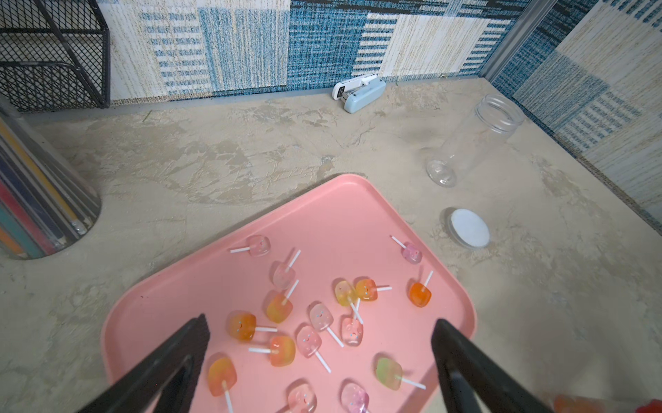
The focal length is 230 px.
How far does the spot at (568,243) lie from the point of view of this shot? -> 0.343 m.
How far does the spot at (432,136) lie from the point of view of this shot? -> 0.421 m.
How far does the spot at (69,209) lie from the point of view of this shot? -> 0.209 m.
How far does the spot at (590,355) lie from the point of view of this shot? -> 0.259 m.
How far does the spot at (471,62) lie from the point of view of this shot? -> 0.583 m.
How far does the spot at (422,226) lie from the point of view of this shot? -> 0.309 m.
